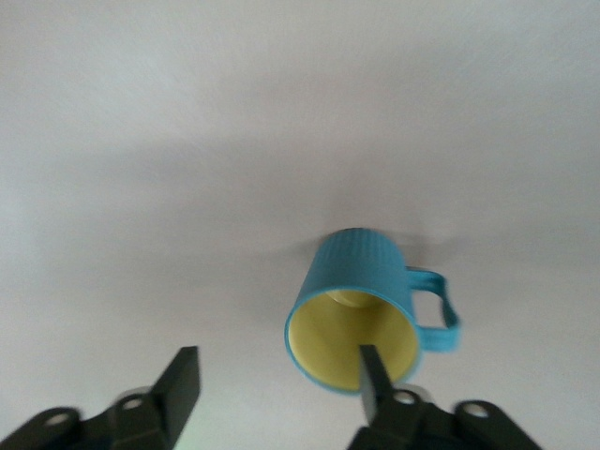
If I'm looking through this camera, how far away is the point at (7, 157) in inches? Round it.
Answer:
13 inches
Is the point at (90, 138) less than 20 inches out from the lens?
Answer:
yep
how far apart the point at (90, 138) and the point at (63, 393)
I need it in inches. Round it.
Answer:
13 inches
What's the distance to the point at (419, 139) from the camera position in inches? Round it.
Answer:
10 inches
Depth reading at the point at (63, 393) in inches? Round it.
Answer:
17 inches
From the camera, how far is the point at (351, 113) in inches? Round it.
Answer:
10 inches
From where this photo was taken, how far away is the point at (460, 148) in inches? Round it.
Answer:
10 inches
